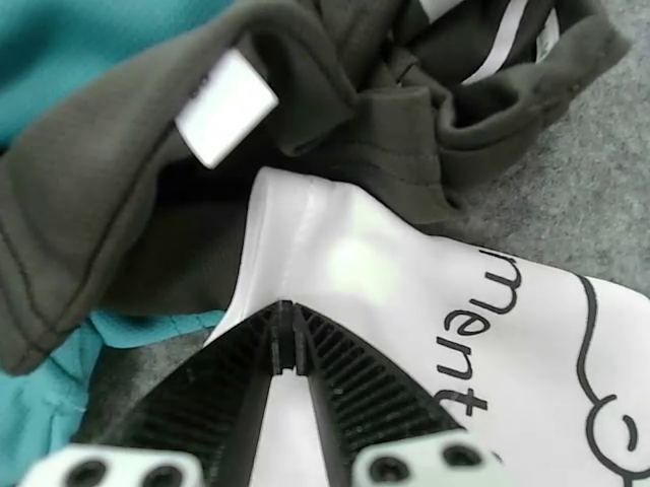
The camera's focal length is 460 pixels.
the teal shirt seen at [82, 52] camera distance: 9.7 cm
farther from camera (the white shirt seen at [406, 305] vs the crumpled dark shirt seen at [335, 122]): the white shirt
distant one of the spot at [99, 343], the spot at [176, 85]: the spot at [99, 343]
lens-to-spot at [151, 166] distance: 7.6 cm
the spot at [356, 77] depth: 10.1 cm
the spot at [566, 245] observed depth: 15.2 cm
